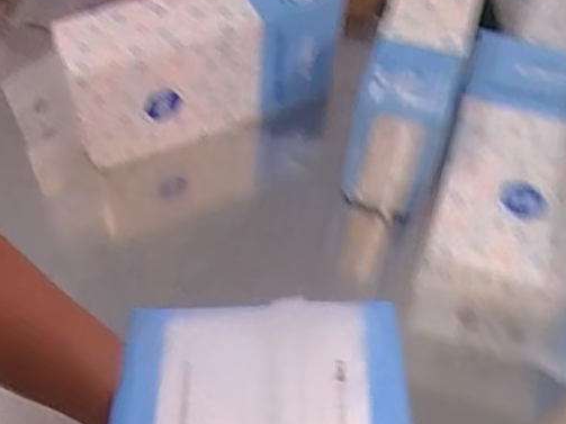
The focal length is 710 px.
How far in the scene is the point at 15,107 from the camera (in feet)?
2.39

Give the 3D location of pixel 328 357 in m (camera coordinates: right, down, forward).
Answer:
(0.013, 0.044, 0.213)

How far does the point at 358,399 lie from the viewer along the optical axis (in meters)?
0.20

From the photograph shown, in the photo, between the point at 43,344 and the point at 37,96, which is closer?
the point at 43,344

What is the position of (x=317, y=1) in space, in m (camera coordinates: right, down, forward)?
(0.037, -0.231, 0.805)

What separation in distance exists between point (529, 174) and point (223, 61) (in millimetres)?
346

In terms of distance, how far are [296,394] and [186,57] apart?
0.61 meters

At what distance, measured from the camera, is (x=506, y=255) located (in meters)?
0.71

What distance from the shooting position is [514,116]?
31.86 inches

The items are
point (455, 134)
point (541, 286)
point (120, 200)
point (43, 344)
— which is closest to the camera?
point (43, 344)

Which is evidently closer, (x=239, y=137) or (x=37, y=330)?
(x=37, y=330)

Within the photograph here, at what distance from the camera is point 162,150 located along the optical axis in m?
0.85

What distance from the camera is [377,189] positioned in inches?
31.01

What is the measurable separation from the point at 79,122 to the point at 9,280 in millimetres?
388

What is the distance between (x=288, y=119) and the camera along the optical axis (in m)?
0.92

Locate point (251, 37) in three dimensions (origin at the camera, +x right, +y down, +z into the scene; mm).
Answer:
(-35, -190, 789)

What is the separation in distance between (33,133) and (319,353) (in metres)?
0.64

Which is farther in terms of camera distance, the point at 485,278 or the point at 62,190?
the point at 62,190

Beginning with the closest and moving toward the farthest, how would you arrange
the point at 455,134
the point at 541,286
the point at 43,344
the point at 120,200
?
the point at 43,344 → the point at 541,286 → the point at 455,134 → the point at 120,200

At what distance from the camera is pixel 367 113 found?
731 millimetres

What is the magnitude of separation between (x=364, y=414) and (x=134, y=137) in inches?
25.52

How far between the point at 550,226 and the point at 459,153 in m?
0.12

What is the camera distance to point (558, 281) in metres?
0.71
